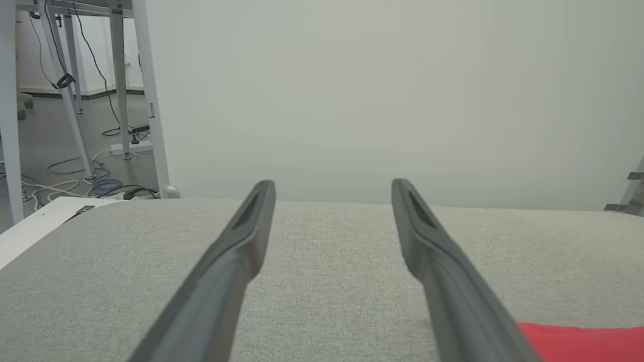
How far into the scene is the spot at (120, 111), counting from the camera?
55.0 inches
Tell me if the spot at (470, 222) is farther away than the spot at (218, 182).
no
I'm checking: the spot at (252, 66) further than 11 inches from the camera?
yes
